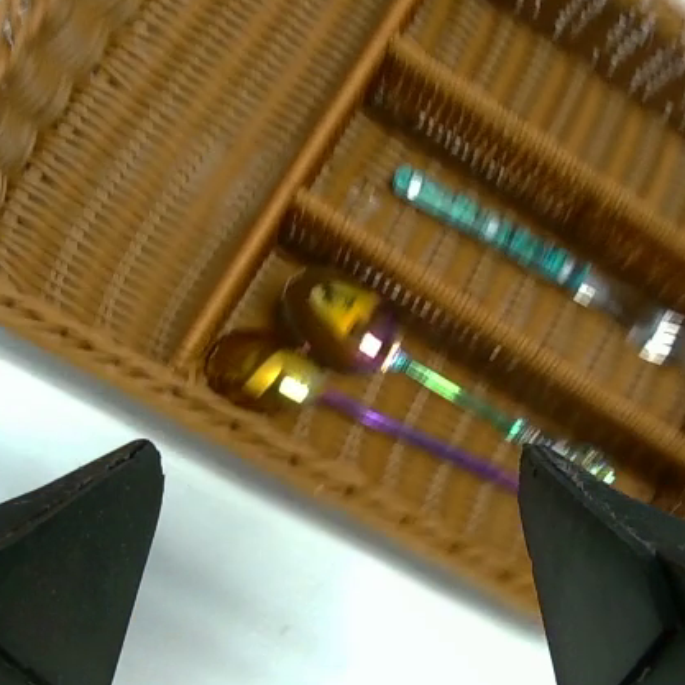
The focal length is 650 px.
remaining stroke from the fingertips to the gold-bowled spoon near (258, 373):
113 mm
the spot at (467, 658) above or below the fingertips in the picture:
below
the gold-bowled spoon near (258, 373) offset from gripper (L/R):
43 mm to the left
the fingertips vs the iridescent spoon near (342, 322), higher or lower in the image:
lower
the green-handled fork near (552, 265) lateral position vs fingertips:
108 mm to the right
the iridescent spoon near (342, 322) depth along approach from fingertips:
125 mm
